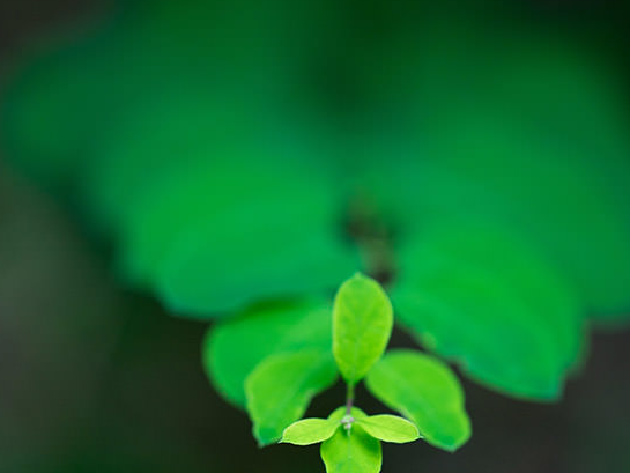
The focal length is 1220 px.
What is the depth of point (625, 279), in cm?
27.0
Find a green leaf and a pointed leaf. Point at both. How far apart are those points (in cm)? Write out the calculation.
Green leaf: at (490, 309), depth ≈ 22.6 cm
Pointed leaf: at (262, 340), depth ≈ 21.9 cm
Offset in the image plane ≈ 4.2 cm
Depth offset = 22.6 − 21.9 = 0.7 cm
Distance = √(offset in the image plane² + depth offset²) = √(4.2² + 0.7²) = 4.3 cm
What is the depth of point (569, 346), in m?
0.227
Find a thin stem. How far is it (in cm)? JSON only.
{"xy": [348, 407], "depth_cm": 18.6}
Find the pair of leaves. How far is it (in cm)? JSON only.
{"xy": [351, 443], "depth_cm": 18.2}
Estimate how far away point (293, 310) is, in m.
0.225
